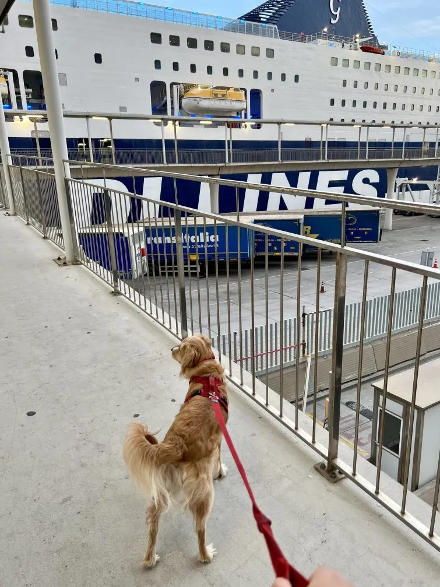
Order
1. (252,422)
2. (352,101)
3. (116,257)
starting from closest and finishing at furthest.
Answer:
(252,422) < (116,257) < (352,101)

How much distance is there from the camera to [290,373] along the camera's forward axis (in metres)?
12.2

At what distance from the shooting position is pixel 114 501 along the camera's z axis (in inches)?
82.8

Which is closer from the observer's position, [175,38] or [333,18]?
[175,38]

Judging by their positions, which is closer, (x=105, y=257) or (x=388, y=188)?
(x=105, y=257)

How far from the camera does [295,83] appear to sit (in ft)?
107

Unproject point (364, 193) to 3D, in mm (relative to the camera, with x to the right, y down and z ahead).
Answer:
(10611, -7354, 30726)

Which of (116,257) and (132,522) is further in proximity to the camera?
(116,257)

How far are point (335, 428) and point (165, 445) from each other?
0.99 metres

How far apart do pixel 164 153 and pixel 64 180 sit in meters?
16.7

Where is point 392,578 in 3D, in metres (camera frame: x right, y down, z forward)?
(0.68, 1.13, 1.66)

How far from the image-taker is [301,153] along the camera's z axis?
30070 mm

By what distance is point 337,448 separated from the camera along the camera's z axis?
226cm

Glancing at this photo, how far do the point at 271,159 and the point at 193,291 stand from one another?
18.3 meters

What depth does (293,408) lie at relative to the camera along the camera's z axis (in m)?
3.11

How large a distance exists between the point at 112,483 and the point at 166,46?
30.6 meters

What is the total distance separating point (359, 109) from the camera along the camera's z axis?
120 feet

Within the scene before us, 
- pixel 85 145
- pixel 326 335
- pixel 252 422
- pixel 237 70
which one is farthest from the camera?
pixel 237 70

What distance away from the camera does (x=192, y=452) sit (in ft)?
5.57

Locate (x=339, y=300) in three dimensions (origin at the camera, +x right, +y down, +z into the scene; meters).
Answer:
(0.58, 0.03, 2.02)

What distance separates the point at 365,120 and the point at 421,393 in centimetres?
3564

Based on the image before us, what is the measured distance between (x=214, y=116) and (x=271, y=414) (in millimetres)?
30100

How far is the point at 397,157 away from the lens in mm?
33539
